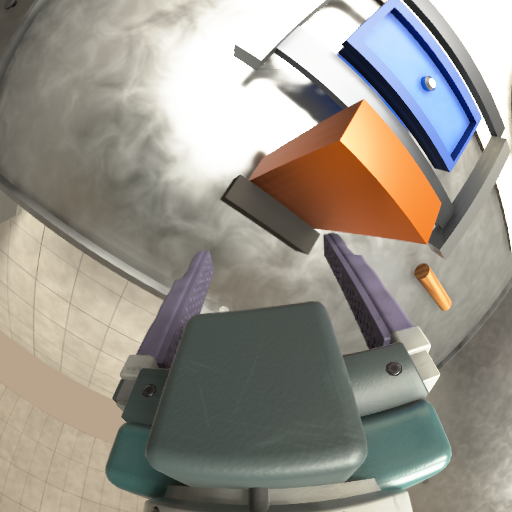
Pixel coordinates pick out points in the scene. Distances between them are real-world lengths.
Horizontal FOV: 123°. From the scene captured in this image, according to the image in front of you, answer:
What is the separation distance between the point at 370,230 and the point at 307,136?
0.075 m

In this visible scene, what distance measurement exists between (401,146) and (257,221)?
15.1cm

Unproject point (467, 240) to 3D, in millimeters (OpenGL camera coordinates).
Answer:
(492, 36, -402)

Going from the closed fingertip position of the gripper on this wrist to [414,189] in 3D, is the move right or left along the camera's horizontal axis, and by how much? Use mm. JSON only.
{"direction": "right", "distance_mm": 75}

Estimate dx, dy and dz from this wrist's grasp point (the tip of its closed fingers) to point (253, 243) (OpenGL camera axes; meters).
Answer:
(-0.012, 0.016, -0.183)

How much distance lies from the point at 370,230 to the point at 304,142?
7.3 cm

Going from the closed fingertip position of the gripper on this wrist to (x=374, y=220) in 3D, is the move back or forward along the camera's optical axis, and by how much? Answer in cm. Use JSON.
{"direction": "back", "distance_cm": 3.7}

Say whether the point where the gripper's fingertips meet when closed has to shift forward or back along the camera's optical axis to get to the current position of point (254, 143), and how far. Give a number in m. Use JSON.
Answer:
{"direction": "forward", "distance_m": 0.120}

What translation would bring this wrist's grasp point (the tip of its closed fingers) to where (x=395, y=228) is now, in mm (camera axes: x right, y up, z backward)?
(73, 14, 46)

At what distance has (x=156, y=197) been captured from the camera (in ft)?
0.999

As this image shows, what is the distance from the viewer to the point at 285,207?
22.1 cm

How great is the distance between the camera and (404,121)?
8.59 inches

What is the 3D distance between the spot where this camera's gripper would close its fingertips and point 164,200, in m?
0.207

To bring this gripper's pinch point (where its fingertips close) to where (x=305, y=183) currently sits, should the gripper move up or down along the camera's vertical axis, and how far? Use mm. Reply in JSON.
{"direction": "up", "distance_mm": 44}

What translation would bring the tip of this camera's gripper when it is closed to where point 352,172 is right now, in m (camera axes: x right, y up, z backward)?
(0.037, 0.037, 0.068)

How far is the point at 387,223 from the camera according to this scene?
0.407 feet

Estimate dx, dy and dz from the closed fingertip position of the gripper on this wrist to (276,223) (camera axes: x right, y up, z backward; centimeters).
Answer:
(1.1, 2.8, -5.2)

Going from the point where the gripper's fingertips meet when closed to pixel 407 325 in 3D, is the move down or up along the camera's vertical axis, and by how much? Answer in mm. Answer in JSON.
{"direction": "down", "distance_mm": 28}

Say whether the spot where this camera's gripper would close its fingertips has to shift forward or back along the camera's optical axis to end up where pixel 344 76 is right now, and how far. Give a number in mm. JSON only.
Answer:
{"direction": "forward", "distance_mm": 20}

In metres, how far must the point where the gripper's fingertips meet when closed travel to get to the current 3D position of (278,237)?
0.080
